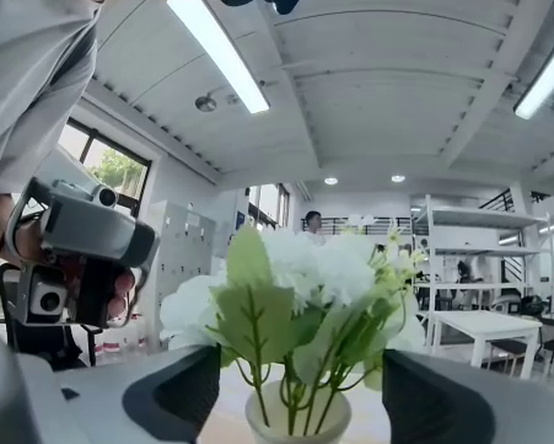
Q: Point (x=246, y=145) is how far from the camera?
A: 284 centimeters
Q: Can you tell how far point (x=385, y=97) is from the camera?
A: 166 centimeters
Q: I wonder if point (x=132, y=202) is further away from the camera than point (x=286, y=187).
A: no
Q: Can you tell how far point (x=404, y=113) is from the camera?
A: 177 centimeters
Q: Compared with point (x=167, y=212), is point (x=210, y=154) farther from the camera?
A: yes
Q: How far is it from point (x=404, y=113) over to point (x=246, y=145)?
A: 218 centimeters
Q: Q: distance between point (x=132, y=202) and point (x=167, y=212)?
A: 77 centimeters
